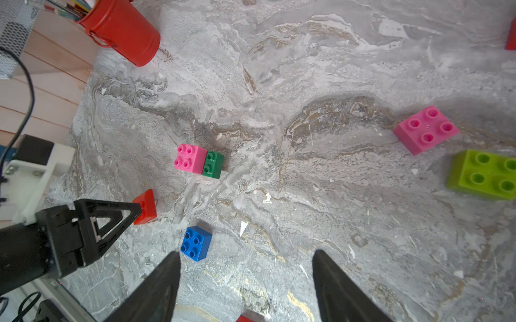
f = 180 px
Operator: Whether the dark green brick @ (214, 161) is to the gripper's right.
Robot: No
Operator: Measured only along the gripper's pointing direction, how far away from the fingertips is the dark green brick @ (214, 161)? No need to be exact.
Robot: 149 millimeters
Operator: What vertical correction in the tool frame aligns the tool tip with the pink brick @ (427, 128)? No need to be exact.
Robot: Up by 36 millimeters
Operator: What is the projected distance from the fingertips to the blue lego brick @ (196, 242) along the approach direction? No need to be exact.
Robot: 108 millimeters
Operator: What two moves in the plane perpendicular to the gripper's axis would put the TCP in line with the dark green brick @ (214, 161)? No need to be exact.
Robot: Left by 47 millimeters, down by 22 millimeters
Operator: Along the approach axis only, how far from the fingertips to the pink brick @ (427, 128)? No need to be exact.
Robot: 105 millimeters
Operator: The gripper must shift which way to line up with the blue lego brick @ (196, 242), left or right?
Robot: Left
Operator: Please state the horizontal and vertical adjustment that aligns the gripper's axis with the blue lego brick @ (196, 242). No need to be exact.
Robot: Left by 71 millimeters, down by 115 millimeters
